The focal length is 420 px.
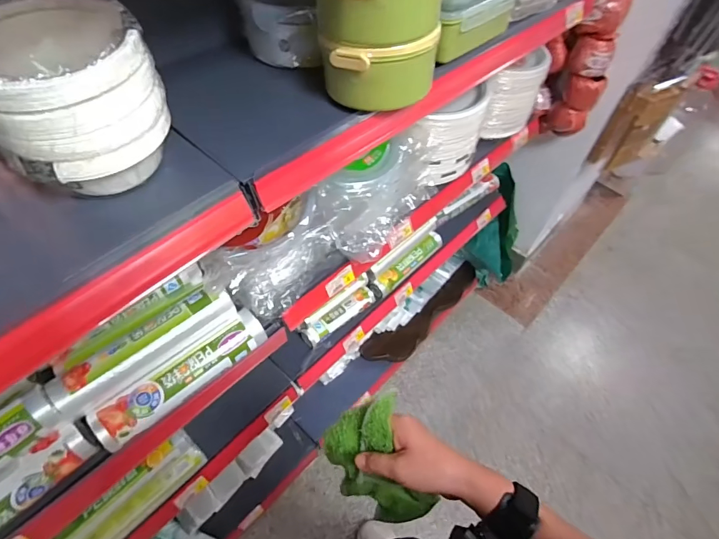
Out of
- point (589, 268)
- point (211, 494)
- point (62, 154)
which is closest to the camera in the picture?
point (62, 154)

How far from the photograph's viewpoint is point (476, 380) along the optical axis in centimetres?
153.7

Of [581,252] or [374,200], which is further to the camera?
[581,252]

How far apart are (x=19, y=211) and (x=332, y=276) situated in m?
0.457

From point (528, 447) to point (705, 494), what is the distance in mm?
500

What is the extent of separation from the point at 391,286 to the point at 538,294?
0.932m

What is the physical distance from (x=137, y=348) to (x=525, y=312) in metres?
1.467

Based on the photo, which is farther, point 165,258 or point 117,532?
point 117,532

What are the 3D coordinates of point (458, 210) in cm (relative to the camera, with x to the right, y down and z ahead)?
(29.2, -17.4, 123.4)

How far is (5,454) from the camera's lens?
1.583 feet

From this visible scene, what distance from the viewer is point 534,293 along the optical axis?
1726 mm

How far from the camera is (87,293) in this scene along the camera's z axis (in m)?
0.394

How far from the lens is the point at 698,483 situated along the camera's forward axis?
1247mm

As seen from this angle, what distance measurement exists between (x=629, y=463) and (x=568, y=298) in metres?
0.619

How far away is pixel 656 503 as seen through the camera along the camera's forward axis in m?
1.263

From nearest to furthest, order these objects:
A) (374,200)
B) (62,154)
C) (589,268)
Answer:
(62,154) < (374,200) < (589,268)

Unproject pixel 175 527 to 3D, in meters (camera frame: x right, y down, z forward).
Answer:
(-0.471, 0.662, 1.062)

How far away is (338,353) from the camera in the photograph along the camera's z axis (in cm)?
101.6

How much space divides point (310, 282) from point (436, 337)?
94.7 centimetres

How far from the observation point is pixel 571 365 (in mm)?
1533

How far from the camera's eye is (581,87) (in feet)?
3.352

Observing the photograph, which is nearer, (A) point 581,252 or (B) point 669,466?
(B) point 669,466

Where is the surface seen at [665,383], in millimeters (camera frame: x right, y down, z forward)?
(1094, 409, 1494)
